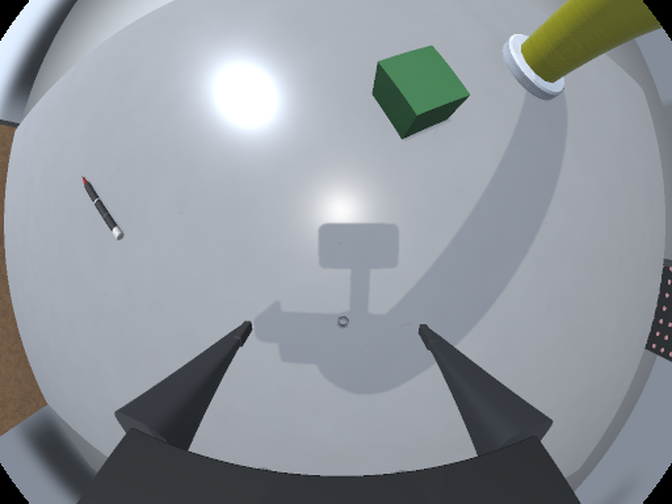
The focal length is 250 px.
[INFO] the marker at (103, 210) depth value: 0.208m
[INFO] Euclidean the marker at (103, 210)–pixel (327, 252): 0.289m
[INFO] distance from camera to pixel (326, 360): 0.220m
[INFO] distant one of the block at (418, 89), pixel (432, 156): pixel (432, 156)
